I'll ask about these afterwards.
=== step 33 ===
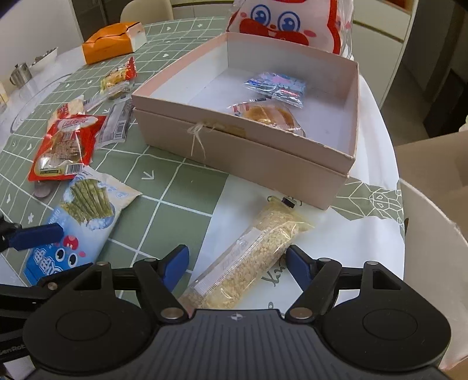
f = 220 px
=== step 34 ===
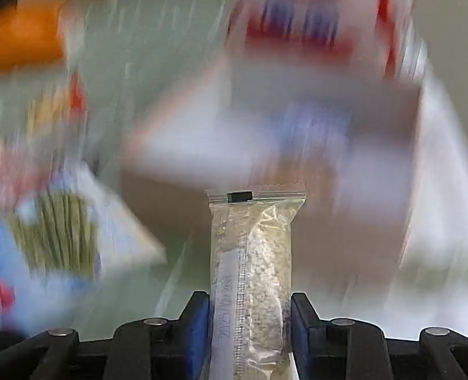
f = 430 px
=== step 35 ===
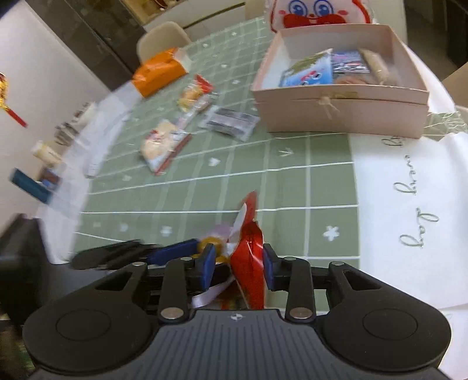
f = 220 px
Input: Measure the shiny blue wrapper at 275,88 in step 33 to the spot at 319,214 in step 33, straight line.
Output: 16.2 cm
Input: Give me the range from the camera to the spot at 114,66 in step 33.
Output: 37.6 cm
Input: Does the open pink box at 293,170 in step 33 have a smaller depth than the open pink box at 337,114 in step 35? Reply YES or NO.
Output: YES
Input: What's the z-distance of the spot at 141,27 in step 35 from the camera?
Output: 113.6 cm
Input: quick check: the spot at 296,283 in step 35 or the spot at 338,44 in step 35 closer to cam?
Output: the spot at 296,283 in step 35
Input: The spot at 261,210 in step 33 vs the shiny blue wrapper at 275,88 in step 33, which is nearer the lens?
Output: the spot at 261,210 in step 33
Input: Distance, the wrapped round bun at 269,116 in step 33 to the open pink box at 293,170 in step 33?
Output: 8.1 cm
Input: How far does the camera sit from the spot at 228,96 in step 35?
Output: 36.4 cm
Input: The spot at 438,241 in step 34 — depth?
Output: 29.1 cm
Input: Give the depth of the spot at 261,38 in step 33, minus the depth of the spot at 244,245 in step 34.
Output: 11.0 cm
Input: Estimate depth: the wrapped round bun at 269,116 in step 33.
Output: 21.0 cm
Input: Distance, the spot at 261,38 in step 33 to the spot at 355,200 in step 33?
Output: 24.7 cm
